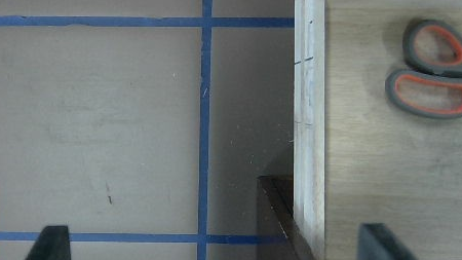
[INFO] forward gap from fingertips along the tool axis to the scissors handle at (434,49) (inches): 9.8
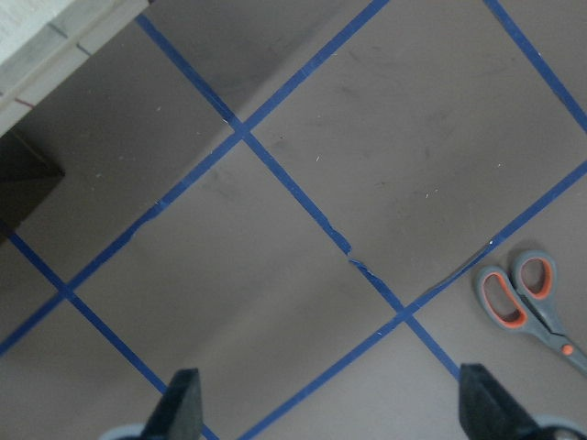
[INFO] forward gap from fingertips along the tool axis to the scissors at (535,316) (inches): 9.7
